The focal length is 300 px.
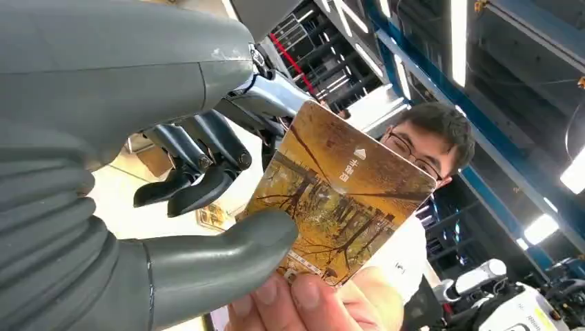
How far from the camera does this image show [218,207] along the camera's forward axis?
0.575 m
